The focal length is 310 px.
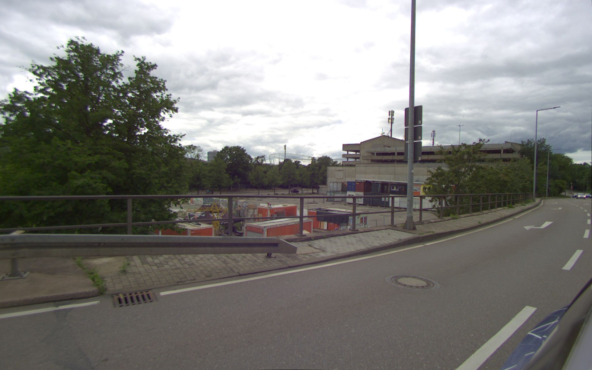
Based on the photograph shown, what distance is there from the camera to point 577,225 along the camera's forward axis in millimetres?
13347

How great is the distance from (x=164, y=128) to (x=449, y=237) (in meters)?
14.9

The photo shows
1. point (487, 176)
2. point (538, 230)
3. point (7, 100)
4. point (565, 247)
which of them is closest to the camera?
point (565, 247)

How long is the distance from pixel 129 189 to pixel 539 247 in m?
17.8

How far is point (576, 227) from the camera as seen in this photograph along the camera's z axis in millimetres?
12526

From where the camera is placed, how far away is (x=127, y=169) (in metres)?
16.5

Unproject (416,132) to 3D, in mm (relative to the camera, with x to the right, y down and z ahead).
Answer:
(3958, -1496, 9714)

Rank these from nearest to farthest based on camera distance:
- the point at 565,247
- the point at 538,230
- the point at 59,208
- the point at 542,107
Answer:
the point at 565,247 → the point at 538,230 → the point at 59,208 → the point at 542,107

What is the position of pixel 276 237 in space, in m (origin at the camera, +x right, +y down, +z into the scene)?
(-1.27, 4.29, 24.15)

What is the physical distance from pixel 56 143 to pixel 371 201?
235ft

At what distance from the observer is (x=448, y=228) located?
1064 cm

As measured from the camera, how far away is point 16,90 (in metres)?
13.7

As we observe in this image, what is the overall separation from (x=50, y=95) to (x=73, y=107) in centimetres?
104

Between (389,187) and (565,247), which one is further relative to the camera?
(389,187)

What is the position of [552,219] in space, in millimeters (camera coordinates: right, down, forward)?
(13143, 1867, 15453)

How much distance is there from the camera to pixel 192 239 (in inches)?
966

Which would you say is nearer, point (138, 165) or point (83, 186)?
point (83, 186)

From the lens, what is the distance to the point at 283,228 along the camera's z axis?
24719 mm

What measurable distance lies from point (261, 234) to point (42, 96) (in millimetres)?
15321

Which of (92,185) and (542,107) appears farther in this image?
(542,107)

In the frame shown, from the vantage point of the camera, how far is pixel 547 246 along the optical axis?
27.1 ft

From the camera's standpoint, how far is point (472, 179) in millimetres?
26136

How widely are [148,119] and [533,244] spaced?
16.6 meters
